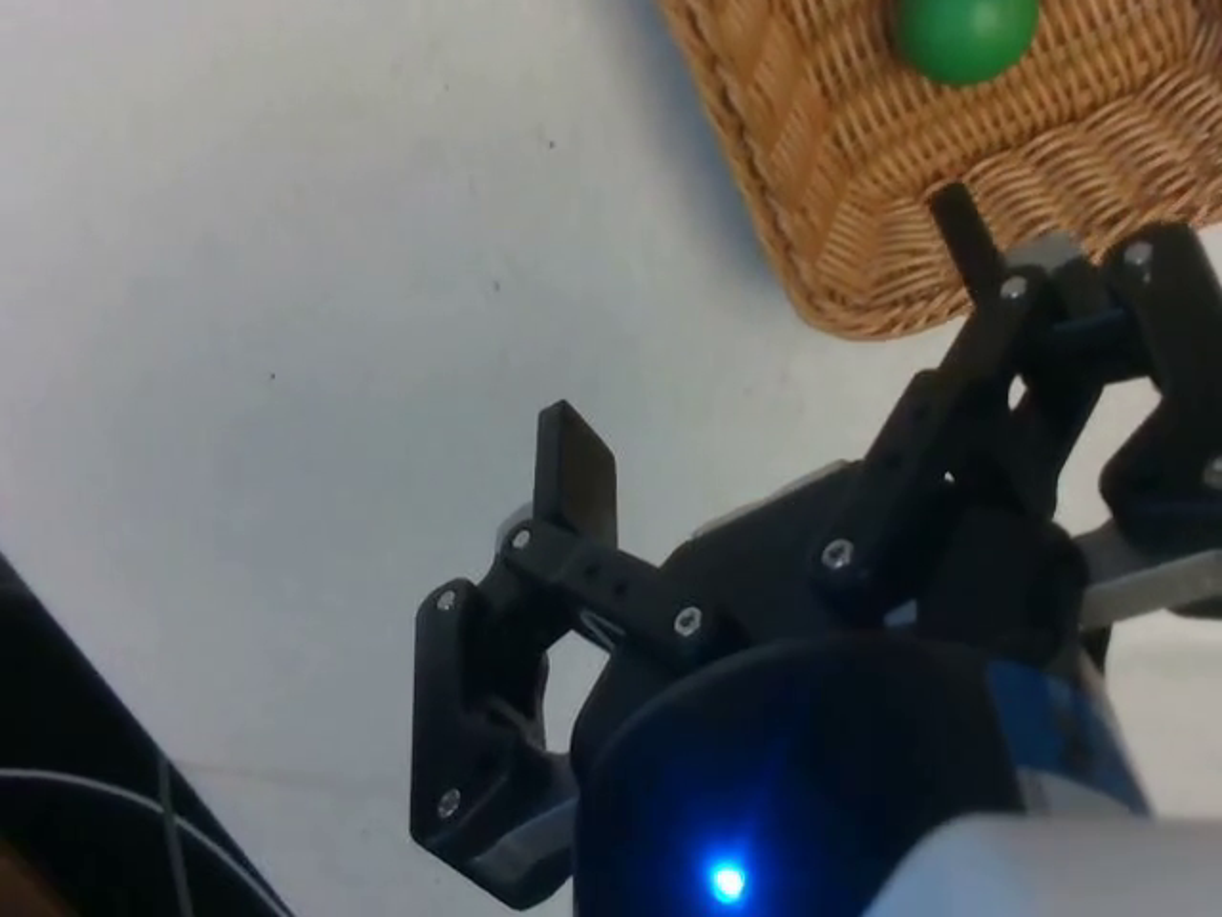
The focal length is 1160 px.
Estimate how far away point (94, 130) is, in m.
0.447
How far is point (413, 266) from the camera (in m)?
0.483
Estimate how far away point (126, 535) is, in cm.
58.4
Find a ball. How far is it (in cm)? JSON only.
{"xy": [969, 35], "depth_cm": 37.1}
